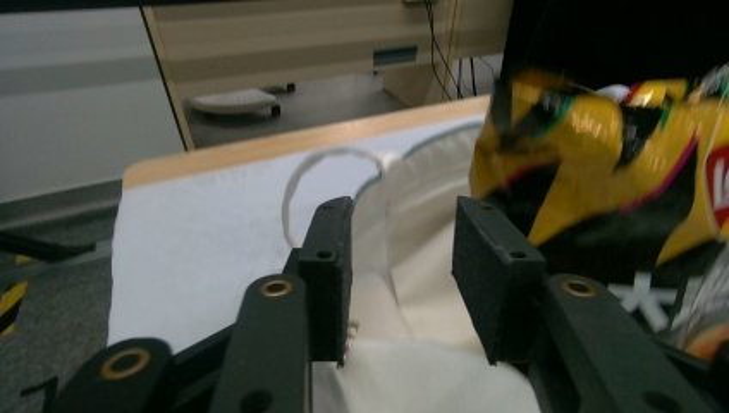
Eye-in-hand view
Camera distance of the surface at <227, 129>?
about 1.81 meters
Does the surface at <198, 221> lie beyond 0.2 meters of the camera?
yes
Which is closer to where the photo was taken from, the surface at <207, 110> or the surface at <157, 320>?
the surface at <157, 320>
The surface at <513, 291> or the surface at <315, 88>: which one is farther away from the camera?
the surface at <315, 88>
How far does the camera sit from the surface at <64, 221>?
about 1.29 meters
